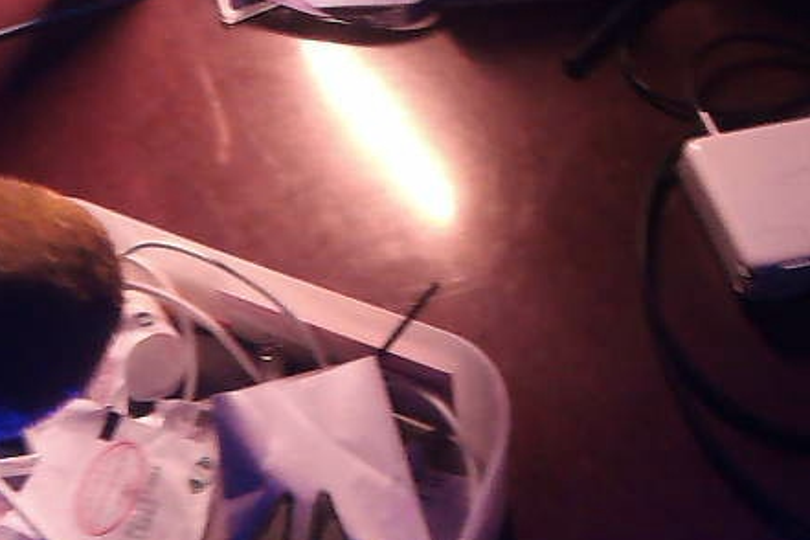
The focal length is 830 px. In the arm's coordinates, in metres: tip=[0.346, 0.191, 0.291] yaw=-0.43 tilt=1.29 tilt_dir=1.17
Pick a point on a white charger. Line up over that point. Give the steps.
White charger: at (801, 212)
Going straight down, the gripper lands: below the picture
Error right in the picture ~ 0.174 m
Error up in the picture ~ 0.210 m
Picture right, in the arm's axes = (cos(yaw), sin(yaw)) = (cos(-0.43), sin(-0.43)) = (0.909, -0.417)
Picture up, in the arm's axes = (-sin(yaw), cos(yaw)) = (0.417, 0.909)
Move = error right * picture right + error up * picture up = 0.174 * (0.909, -0.417) + 0.210 * (0.417, 0.909) = (0.246, 0.118) m
Target = tip + move = (0.346, 0.191) + (0.246, 0.118) = (0.592, 0.309) m
Length of the move = sqrt(0.246**2 + 0.118**2) = 0.273 m
Lined up before moving (within 0.02 m)? 0.273 >= 0.02, so no
